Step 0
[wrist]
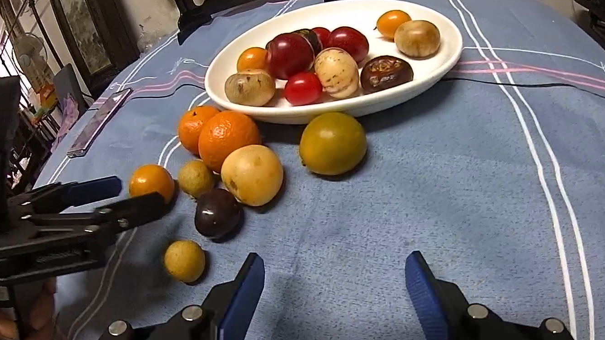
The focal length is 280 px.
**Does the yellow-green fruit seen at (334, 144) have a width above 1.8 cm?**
yes

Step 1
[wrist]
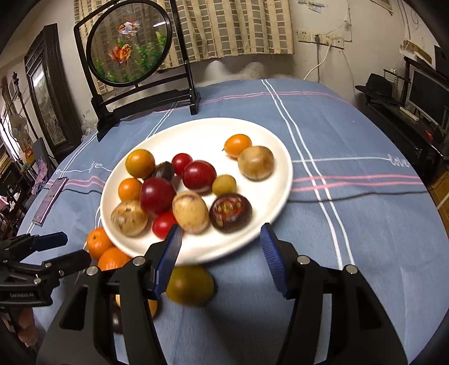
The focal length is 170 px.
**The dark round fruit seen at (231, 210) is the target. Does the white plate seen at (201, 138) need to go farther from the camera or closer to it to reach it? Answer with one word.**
closer

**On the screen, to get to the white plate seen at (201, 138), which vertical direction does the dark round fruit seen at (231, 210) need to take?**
up

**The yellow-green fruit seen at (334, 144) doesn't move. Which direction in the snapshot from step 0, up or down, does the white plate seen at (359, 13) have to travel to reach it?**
down

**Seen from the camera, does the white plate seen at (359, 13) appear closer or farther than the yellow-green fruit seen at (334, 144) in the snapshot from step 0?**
farther

